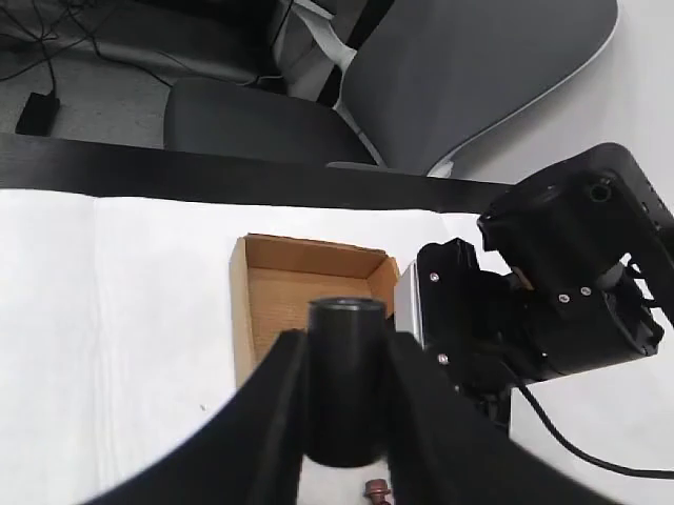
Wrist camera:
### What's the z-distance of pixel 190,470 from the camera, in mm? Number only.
65

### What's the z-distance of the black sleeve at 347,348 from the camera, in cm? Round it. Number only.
11

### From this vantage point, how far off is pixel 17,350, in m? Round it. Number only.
0.35

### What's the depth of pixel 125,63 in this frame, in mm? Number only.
1805

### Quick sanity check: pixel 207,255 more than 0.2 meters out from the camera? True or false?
true

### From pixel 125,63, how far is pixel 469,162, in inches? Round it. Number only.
51

